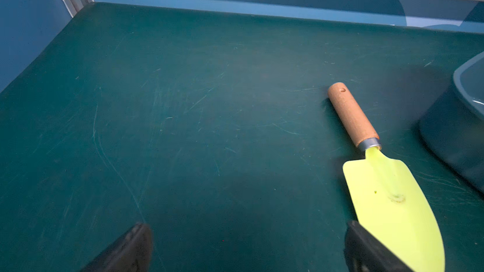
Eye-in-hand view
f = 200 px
The distance between the lens and the blue-grey storage box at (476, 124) is 16.7 cm.
The planar move that aligns the end effector with the blue-grey storage box is 19.6 cm to the right and 0.4 cm up.
